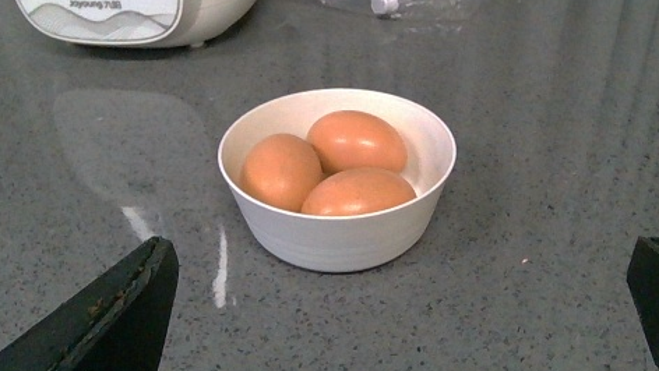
[request] aim check on the white bowl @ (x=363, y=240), tolerance 4 centimetres
A) No
B) Yes
[reply] A
[request] Would moving the gripper 6 centimetres in its pointing direction leave it still before the white bowl?
A) Yes
B) No
[reply] A
